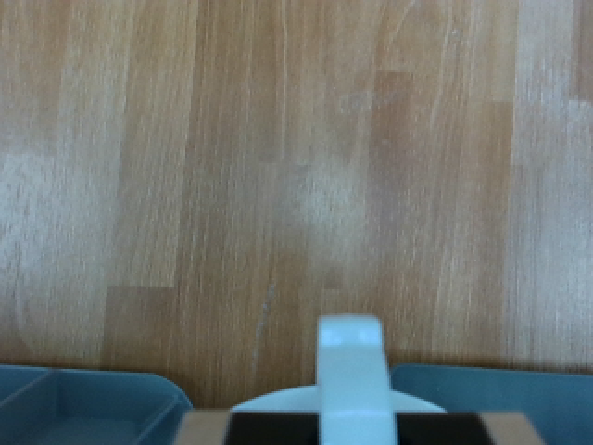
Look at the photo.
Say whether point (427, 238) is located less than 18 inches from the camera that shot this.
(a) Yes (b) No
Answer:
(a)
What distance is point (440, 160) from the camera at?
(a) 10.2 inches (b) 15.4 inches (c) 23.2 inches (d) 6.8 inches
Answer:
(a)
Give me the range from the camera to point (506, 308).
(a) 5.4 inches (b) 10.2 inches
Answer:
(b)
Find the distance between point (84, 349) and the camera.
(a) 3.8 inches (b) 6.0 inches (c) 14.8 inches (d) 9.4 inches
Answer:
(d)
How far is point (156, 321) from where the picture was taken?
(a) 15.9 inches (b) 9.6 inches
Answer:
(b)
How far does the camera sit from point (542, 360)?
(a) 10.2 inches (b) 5.8 inches
Answer:
(a)
What depth does the camera see point (247, 195) at?
(a) 20.6 inches (b) 4.7 inches (c) 9.8 inches (d) 2.2 inches
Answer:
(c)
